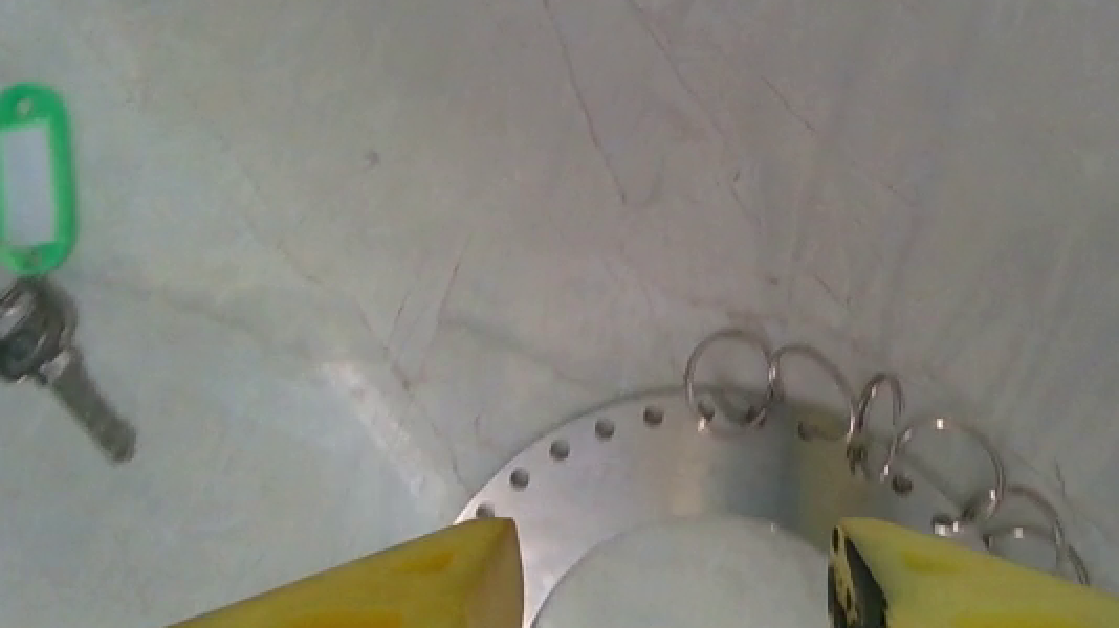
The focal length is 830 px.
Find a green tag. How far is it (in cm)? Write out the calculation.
Location: (34, 122)
Endpoints: (37, 84), (37, 273)
Apparent span = 273 - 84 = 189 px
True span ~ 4.8 cm
Depth = focal length * true span / apparent span = 830 * 4.8 / 189 = 21.1 cm
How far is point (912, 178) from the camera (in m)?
0.182
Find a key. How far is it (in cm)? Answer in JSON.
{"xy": [38, 352], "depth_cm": 20.4}
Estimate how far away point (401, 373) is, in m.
0.193
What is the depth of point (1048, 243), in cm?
17.8
